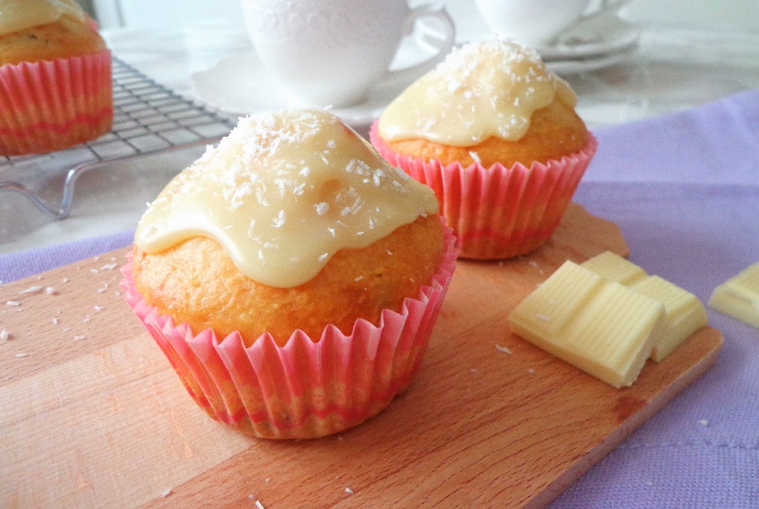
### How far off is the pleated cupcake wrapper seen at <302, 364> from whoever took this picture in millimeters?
181 millimetres.

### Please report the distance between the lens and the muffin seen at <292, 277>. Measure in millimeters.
174 millimetres.

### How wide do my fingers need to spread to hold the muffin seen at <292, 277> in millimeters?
69 millimetres.

